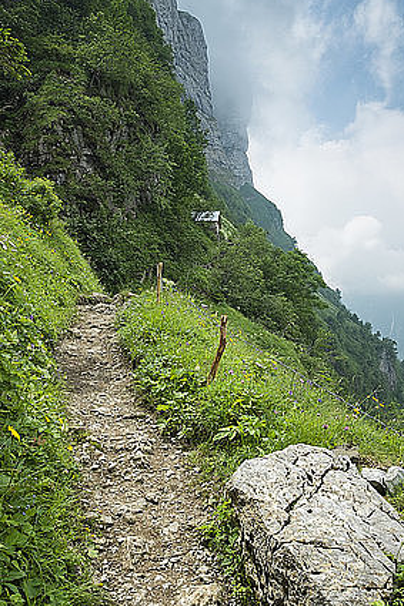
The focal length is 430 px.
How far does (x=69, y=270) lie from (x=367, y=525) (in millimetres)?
13817

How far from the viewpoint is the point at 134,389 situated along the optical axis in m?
8.35

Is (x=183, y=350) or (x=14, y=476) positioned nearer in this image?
(x=14, y=476)

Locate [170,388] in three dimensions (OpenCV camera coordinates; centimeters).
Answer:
(-56, 156, 778)

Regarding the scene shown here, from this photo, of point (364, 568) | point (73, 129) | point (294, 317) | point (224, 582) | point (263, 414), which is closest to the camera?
point (364, 568)

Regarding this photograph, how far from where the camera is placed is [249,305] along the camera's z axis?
2950 centimetres

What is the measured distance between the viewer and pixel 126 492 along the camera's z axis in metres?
5.46

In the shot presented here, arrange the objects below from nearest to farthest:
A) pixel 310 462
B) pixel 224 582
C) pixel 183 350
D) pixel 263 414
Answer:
pixel 224 582 → pixel 310 462 → pixel 263 414 → pixel 183 350

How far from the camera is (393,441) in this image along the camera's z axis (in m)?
7.27

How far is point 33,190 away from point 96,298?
444 centimetres

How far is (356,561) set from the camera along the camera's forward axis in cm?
359

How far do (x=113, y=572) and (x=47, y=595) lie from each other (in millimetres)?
969

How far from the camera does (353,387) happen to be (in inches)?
517

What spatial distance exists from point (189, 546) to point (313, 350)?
30.0m

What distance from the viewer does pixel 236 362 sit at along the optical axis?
353 inches

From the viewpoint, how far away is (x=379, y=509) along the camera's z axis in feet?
14.5

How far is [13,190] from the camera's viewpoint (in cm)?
1524

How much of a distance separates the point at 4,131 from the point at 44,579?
23.3 metres

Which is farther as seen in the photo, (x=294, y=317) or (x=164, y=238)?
(x=294, y=317)

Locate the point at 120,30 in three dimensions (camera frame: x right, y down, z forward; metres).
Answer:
(-4.85, -16.43, 26.91)

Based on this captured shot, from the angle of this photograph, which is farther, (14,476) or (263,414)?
(263,414)

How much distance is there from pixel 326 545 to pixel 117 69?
2662 cm

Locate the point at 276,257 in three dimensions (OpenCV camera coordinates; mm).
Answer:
(6521, -3932, 37282)
